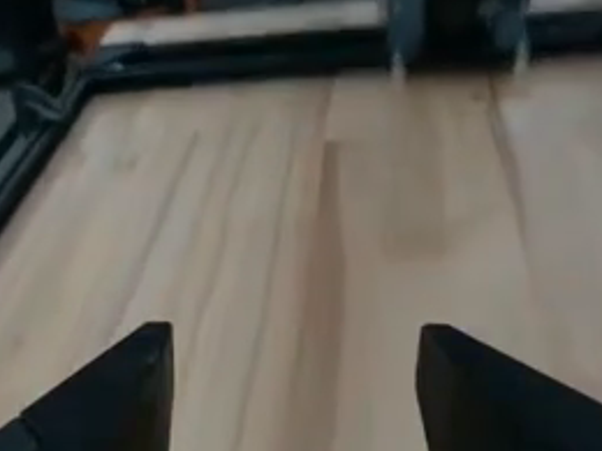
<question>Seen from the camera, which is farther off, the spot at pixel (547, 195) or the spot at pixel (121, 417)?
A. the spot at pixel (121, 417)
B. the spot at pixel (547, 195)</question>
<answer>B.</answer>
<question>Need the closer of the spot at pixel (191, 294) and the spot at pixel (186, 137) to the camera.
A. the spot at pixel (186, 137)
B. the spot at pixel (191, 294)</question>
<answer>B.</answer>
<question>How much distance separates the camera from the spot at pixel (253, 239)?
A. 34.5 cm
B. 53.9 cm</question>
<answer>B.</answer>
